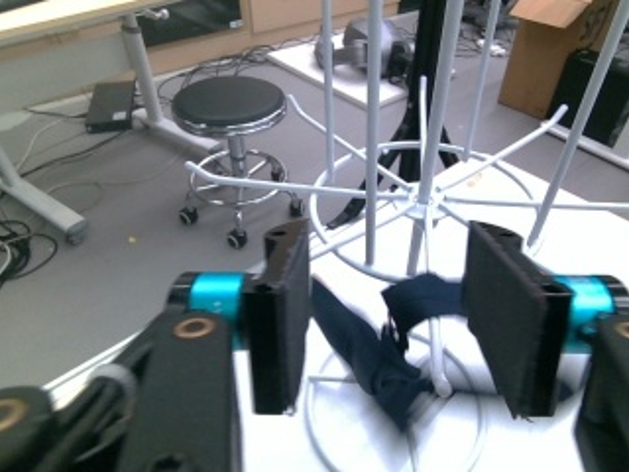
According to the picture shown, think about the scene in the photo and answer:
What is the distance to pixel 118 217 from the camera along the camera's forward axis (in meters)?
1.509

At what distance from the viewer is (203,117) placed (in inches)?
44.85

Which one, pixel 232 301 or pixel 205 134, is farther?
pixel 205 134

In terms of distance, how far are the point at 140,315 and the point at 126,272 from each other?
0.589 feet

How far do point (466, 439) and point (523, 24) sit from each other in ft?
6.796

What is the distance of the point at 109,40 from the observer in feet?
5.194

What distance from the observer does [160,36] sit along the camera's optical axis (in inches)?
90.71

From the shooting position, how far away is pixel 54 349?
114.0 centimetres

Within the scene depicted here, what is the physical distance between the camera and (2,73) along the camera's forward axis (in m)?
1.391

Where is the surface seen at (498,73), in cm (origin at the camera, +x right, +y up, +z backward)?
(109.9, 97.1, -246.3)

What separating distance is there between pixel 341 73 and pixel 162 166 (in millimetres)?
1156

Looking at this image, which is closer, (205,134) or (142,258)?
(205,134)

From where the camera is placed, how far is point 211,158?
61.94 inches

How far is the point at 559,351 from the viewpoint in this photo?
0.232 feet

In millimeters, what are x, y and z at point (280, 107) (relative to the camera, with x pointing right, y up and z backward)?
(-94, 359, -1201)

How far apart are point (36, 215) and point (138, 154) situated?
450 mm

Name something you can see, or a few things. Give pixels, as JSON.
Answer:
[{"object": "white wire display stand", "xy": [421, 203]}, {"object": "dark navy fabric bow tie", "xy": [378, 358]}]

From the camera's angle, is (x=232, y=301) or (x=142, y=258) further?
(x=142, y=258)
